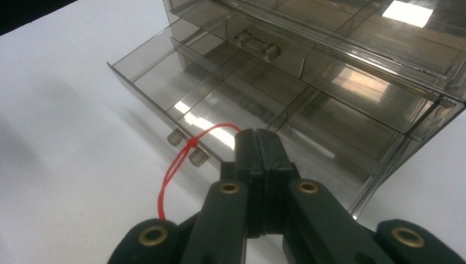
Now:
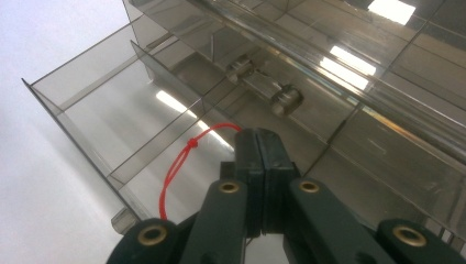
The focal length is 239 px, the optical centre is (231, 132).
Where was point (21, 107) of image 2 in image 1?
[94, 92]
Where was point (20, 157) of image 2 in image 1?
[97, 123]
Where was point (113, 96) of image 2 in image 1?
[157, 81]
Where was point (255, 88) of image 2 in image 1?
[253, 48]
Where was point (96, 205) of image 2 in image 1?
[150, 149]
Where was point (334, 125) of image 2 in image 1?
[301, 64]
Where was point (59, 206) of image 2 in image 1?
[126, 150]
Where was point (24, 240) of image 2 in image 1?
[106, 170]
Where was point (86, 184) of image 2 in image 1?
[142, 137]
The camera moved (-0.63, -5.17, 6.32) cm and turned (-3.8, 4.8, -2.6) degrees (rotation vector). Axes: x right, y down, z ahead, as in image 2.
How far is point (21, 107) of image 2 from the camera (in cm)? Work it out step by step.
In image 1: (94, 92)
Lens distortion: small
Without the rotation = (94, 92) rotated by (3.8, -4.8, 2.6) degrees = (66, 66)
Parallax in x = 66 - 21 = 45 px
Pixels from centre = 66 - 231 = -165 px
Depth = (focal length * move right - pixels from centre * move ahead) / parallax = (239 * (-0.63) - (-165) * 6.32) / 45 = (-150.57 - (-1042.8)) / 45 = 892.23 / 45 = 19.8 cm
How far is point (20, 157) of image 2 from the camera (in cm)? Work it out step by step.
In image 1: (97, 123)
Lens distortion: small
Without the rotation = (97, 123) rotated by (3.8, -4.8, 2.6) degrees = (69, 99)
Parallax in y = 99 - 157 = -58 px
Pixels from centre = 99 - 132 = -33 px
Depth = (focal length * move down - pixels from centre * move ahead) / parallax = (239 * (-5.17) - (-33) * 6.32) / (-58) = (-1235.63 - (-208.56)) / (-58) = -1027.07 / (-58) = 17.7 cm
